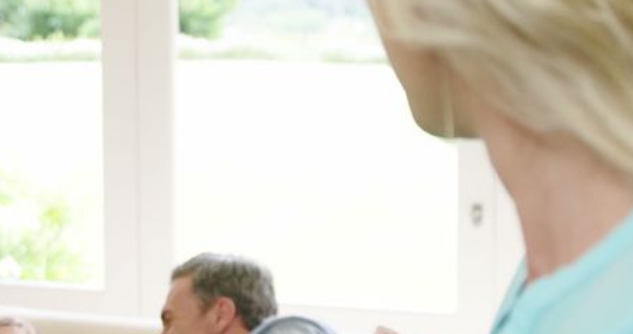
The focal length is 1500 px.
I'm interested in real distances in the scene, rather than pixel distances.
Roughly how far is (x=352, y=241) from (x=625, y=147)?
3.11m

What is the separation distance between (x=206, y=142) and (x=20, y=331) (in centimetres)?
91

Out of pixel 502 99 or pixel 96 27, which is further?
pixel 96 27

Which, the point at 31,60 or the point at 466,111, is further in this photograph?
the point at 31,60

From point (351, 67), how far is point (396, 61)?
2.97 metres

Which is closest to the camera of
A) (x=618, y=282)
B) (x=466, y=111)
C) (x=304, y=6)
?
(x=618, y=282)

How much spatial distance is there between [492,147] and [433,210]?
294cm

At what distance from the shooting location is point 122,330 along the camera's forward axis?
322 centimetres

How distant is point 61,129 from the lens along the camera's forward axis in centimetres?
402

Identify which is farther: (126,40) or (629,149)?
(126,40)

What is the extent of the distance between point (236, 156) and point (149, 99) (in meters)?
0.27

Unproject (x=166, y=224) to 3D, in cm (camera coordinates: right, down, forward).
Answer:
(-39, 15, 388)

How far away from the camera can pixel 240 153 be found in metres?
3.87

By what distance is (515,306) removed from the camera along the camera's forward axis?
32.7 inches

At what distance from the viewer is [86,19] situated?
13.0 feet

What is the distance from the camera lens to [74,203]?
4038 millimetres

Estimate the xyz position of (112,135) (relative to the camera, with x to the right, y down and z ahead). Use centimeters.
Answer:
(-53, -8, 390)

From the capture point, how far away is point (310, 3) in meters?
3.80

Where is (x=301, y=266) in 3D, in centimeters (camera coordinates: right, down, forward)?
(-4, 26, 385)

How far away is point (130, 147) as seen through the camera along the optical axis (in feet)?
12.8

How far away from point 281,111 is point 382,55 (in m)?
0.33

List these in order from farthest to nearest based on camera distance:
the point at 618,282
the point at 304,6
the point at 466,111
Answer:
the point at 304,6 > the point at 466,111 > the point at 618,282

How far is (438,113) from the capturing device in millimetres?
830
